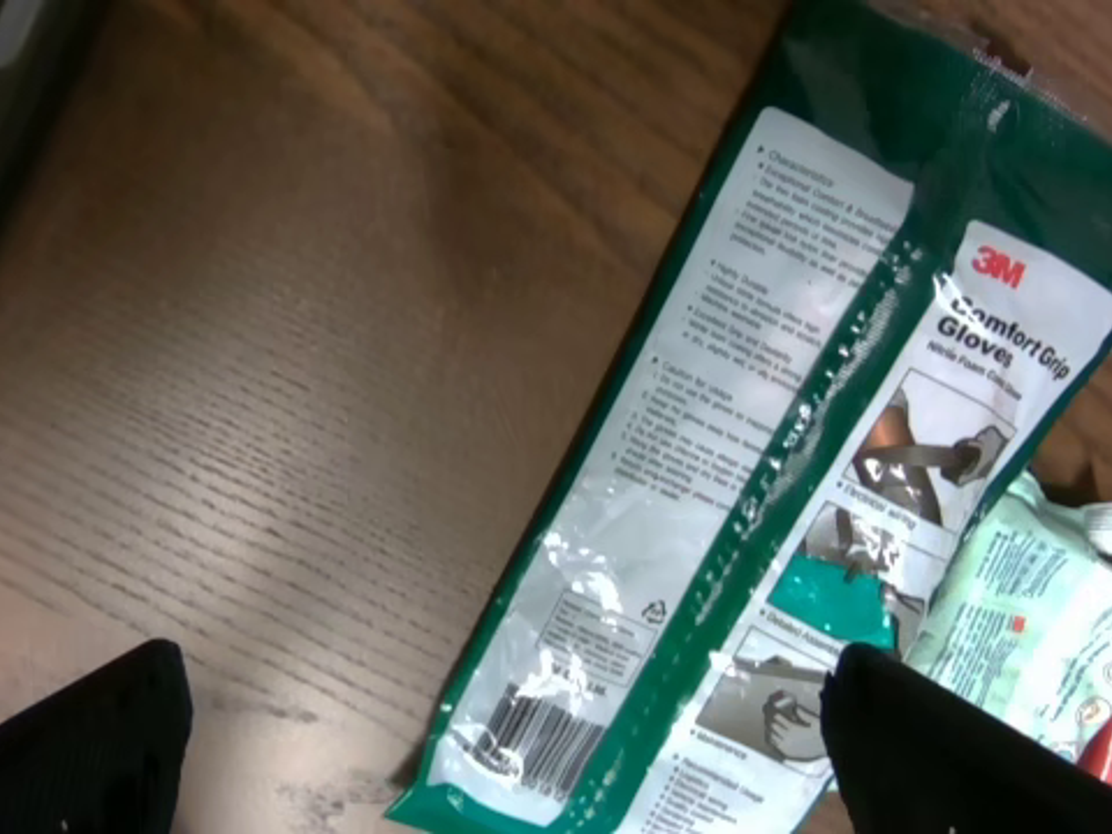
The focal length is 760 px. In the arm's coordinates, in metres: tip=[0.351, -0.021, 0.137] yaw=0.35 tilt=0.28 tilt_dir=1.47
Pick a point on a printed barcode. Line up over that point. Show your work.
Printed barcode: at (538, 742)
Spot straight below the gripper: (440, 431)
Gap right in the picture ≈ 0.032 m
Gap up in the picture ≈ -0.104 m
Picture right, in the arm's axes = (cos(yaw), sin(yaw)) = (cos(0.35), sin(0.35)) = (0.939, 0.343)
Picture up, in the arm's axes = (-sin(yaw), cos(yaw)) = (-0.343, 0.939)
Move = gap right * picture right + gap up * picture up = 0.032 * (0.939, 0.343) + (-0.104) * (-0.343, 0.939) = (0.066, -0.087) m
Goal = tip + move = (0.351, -0.021) + (0.066, -0.087) = (0.417, -0.108) m
Length of the move = sqrt(0.066^2 + (-0.087)^2) = 0.109 m
Lined up already (within 0.02 m)? 0.109 >= 0.02, so no
